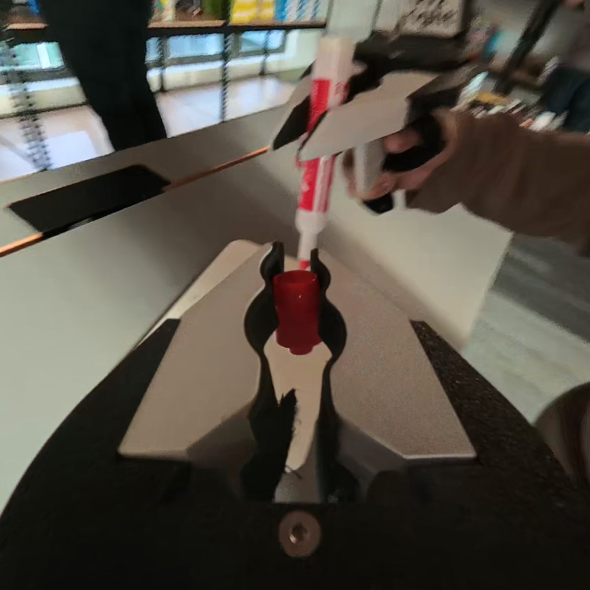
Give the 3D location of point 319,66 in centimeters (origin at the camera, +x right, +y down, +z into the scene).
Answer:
(1.2, -10.8, 16.5)

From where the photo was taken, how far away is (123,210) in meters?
0.610

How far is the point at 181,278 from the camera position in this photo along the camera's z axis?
524 mm

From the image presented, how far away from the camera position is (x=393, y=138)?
0.198m

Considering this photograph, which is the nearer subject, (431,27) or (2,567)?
(2,567)

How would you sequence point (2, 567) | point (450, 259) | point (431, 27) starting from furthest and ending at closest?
point (450, 259)
point (431, 27)
point (2, 567)

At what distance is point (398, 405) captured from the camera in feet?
0.240

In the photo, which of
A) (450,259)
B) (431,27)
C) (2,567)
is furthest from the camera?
(450,259)

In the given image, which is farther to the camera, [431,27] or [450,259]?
[450,259]

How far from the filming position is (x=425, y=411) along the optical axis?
72 mm

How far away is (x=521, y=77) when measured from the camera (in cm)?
273.4

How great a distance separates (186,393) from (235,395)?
0.011m

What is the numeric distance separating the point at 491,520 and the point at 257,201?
0.698m

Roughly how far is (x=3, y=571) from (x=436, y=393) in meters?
0.077

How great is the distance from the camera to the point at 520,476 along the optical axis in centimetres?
6.1

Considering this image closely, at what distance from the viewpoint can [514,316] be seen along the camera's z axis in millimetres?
1749

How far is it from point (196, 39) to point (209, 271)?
3175 mm

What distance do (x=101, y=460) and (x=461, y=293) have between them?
65.3cm

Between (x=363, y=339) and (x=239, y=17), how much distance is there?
8.894ft

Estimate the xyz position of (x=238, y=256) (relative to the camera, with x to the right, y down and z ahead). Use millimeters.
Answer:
(-94, -65, 581)

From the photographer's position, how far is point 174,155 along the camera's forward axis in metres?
0.777

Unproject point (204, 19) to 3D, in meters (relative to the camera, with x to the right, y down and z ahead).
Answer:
(-0.530, -1.612, 2.027)
